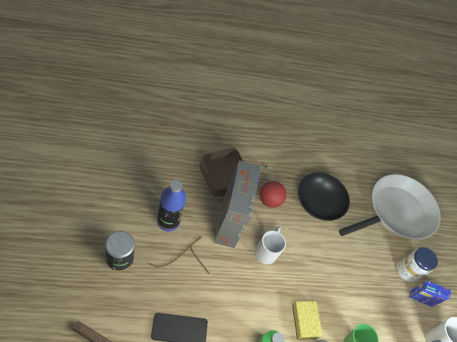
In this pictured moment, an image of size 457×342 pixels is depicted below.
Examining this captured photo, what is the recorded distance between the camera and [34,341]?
1098 millimetres

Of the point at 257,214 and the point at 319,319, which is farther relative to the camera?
the point at 257,214

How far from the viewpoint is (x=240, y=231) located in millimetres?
1238

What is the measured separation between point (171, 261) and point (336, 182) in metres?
0.600

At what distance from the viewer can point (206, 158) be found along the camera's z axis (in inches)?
57.28

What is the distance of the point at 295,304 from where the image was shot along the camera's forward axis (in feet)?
4.090

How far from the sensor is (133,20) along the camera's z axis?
174.9 cm

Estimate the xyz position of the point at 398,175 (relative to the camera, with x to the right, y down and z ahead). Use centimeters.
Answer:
(58.2, 1.6, 154.9)

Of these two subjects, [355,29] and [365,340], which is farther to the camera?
[355,29]

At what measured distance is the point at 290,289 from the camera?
130.0cm

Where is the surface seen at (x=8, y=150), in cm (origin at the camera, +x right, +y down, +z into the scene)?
(-65.6, -6.1, 135.1)

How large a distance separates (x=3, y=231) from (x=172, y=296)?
1.602 feet

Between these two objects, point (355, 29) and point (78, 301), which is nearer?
point (78, 301)

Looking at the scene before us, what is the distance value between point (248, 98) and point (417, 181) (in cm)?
65.6

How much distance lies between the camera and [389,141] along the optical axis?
168.5 cm

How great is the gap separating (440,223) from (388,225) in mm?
204

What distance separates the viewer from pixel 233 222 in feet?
3.939
